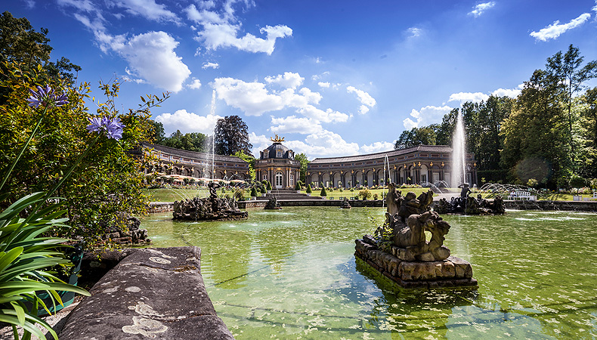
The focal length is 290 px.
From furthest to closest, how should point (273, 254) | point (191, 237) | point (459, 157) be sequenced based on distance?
point (459, 157) > point (191, 237) > point (273, 254)

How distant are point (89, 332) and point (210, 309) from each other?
647 mm

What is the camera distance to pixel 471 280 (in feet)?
16.0

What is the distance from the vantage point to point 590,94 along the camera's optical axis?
38000mm

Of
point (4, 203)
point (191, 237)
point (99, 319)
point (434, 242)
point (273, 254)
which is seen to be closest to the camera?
point (99, 319)

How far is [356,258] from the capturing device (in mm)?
7020

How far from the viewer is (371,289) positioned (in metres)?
4.93

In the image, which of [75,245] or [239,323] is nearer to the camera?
[75,245]

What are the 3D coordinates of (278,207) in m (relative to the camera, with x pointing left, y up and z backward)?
(1.79, -3.35, -25.95)

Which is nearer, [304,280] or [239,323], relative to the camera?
[239,323]

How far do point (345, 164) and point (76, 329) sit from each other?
64.4 m

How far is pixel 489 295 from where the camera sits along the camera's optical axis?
4559 millimetres

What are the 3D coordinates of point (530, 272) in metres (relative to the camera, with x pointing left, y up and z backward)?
(-4.55, -2.01, -5.68)

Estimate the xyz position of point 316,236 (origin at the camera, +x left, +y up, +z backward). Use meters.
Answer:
(-0.63, -2.38, -10.34)

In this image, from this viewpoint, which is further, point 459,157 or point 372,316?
point 459,157

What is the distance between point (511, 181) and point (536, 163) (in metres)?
6.38

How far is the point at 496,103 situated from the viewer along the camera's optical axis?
176 feet

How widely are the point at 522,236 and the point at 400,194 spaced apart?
225 inches

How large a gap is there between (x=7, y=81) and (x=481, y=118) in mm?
64854

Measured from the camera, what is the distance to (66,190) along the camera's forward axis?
2691mm

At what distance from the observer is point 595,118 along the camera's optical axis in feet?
121

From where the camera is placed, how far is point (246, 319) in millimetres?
3828

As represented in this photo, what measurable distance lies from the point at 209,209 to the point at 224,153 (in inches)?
2364
